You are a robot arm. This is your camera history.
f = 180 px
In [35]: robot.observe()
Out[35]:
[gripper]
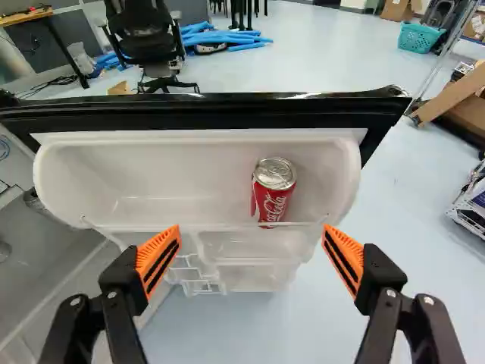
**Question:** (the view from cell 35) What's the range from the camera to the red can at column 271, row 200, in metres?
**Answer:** 0.22 m

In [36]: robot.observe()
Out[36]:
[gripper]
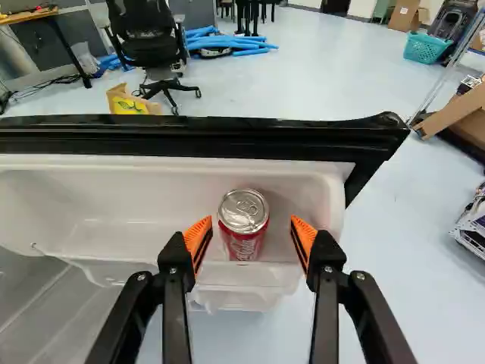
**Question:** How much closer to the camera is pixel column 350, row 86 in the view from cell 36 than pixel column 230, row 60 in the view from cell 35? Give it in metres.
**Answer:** 0.36 m

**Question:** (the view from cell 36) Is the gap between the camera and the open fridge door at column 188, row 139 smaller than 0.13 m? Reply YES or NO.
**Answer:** NO

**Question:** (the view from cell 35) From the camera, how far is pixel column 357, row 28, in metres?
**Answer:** 3.62 m

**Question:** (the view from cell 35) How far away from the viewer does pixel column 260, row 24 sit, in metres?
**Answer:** 3.78 m

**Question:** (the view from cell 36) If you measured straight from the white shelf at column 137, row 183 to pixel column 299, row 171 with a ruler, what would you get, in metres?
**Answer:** 0.18 m

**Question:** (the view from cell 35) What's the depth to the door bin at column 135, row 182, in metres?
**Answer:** 0.28 m

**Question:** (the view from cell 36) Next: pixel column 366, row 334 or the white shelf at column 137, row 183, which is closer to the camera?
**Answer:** Pixel column 366, row 334

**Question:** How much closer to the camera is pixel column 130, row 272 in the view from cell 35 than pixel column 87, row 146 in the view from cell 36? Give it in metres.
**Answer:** 0.06 m

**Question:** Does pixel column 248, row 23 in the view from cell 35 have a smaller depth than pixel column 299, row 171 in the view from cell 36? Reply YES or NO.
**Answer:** NO

